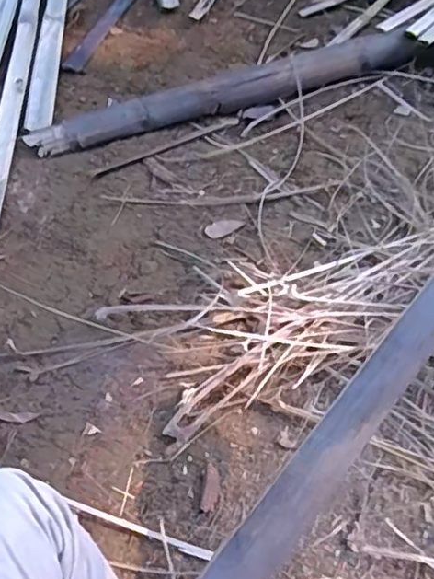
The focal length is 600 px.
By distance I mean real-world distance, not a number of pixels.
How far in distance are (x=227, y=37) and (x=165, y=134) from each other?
1.241 feet

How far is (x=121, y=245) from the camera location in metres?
1.013

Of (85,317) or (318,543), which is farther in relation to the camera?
(85,317)

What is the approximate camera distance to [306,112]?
123.8cm

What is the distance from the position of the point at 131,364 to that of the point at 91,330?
8.8 centimetres

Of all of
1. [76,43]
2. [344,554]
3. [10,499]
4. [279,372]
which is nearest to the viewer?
[10,499]

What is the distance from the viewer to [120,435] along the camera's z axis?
81.5 centimetres

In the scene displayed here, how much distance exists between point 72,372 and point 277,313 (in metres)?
0.312

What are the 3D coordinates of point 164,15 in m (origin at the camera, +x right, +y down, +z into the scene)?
(-0.128, -0.652, 1.447)

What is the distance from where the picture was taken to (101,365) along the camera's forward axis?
0.875 meters

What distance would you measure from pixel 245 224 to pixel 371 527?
519 millimetres

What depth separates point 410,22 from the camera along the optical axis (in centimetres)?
129.7

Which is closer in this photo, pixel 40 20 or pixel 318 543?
pixel 318 543

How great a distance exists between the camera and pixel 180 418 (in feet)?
2.676

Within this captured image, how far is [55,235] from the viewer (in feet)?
3.378

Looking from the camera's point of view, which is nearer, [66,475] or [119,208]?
[66,475]

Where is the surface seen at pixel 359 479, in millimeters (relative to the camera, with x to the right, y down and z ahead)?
(181, 243, 783)

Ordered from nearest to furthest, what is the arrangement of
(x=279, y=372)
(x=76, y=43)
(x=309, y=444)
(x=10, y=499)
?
(x=309, y=444)
(x=10, y=499)
(x=279, y=372)
(x=76, y=43)

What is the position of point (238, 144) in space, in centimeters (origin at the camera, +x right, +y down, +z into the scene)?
(4.0, -28.1, 118.0)

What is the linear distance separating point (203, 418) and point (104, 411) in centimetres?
14.3

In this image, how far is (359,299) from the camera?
926 mm

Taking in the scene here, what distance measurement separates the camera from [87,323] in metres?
0.913

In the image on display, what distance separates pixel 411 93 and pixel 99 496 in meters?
0.999
